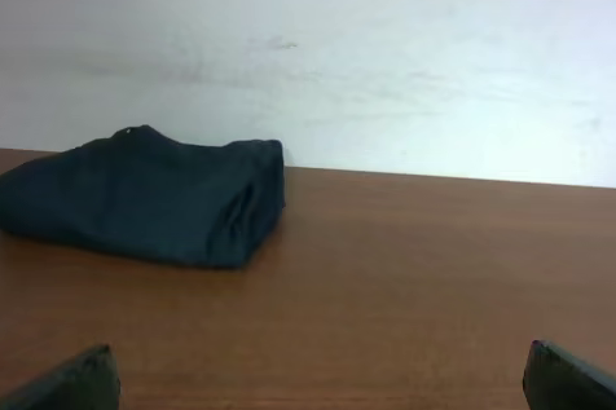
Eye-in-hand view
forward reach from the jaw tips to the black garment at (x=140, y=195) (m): 0.32
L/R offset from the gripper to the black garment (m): left by 0.19
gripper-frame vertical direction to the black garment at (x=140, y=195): down
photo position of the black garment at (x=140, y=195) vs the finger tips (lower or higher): higher
